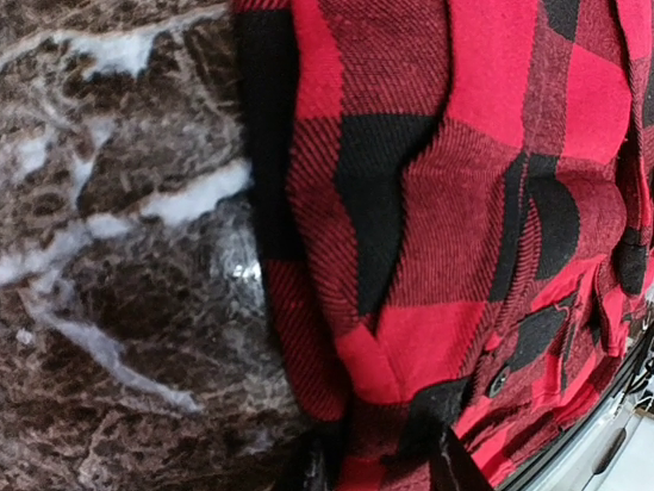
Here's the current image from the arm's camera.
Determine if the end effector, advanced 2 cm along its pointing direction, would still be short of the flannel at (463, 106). No
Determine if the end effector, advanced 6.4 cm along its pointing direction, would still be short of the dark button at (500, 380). No
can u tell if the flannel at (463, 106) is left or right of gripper The flannel at (463, 106)? right.
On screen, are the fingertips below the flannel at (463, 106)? Yes.
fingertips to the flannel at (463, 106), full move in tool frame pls Move 1.4 cm to the right, 7.8 cm up and 0.9 cm forward.
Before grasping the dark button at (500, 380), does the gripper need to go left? No
